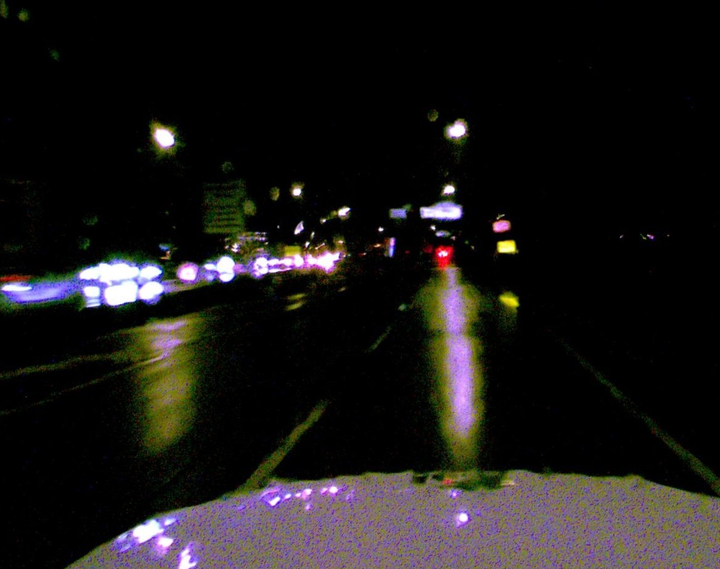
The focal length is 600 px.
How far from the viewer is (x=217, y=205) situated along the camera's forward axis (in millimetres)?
23207

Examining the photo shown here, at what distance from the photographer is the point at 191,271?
23218 mm

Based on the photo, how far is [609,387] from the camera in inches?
247

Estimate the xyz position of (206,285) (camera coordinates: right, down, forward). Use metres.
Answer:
(-5.44, -0.02, 23.36)

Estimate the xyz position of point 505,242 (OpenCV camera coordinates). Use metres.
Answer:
(8.19, -2.32, 32.87)

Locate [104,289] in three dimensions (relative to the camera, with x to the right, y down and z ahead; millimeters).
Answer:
(-14262, 147, 37306)

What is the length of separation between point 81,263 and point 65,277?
2.54m

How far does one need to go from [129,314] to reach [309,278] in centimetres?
2028

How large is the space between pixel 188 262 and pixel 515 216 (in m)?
18.3

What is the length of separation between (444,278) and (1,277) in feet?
181

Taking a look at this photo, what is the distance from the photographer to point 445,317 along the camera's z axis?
73466 millimetres

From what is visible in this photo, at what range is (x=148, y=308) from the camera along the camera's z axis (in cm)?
1548

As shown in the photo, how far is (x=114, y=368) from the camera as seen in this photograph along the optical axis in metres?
8.74

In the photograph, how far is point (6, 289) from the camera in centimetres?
2337

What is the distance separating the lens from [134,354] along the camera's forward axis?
977cm

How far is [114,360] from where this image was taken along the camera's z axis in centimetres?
934
